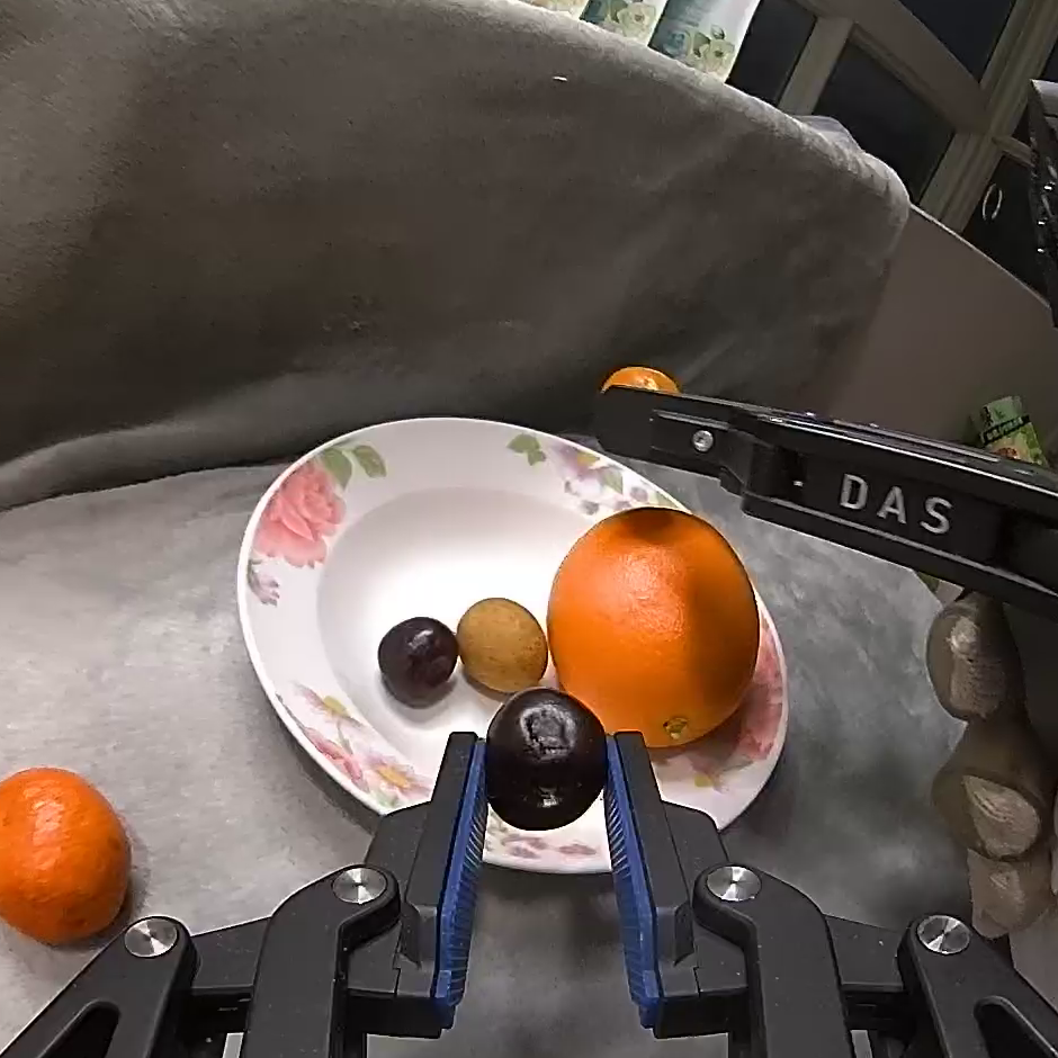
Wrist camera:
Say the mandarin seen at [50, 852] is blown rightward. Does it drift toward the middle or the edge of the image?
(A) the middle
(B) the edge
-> (A)
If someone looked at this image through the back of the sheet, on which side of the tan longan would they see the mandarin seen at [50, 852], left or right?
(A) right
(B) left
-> (A)
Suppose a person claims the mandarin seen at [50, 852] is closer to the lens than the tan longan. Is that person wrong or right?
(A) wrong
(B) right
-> (B)
